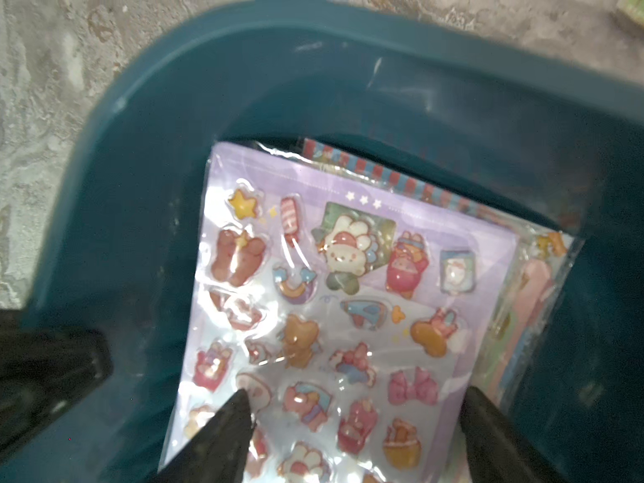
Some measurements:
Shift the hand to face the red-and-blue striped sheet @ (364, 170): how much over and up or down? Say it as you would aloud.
right: zero centimetres and up: seven centimetres

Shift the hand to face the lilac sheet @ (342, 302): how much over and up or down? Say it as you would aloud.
left: one centimetre and up: three centimetres

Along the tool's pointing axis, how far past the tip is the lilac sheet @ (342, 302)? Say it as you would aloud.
one centimetre

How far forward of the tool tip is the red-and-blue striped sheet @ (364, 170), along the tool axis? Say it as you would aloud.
three centimetres

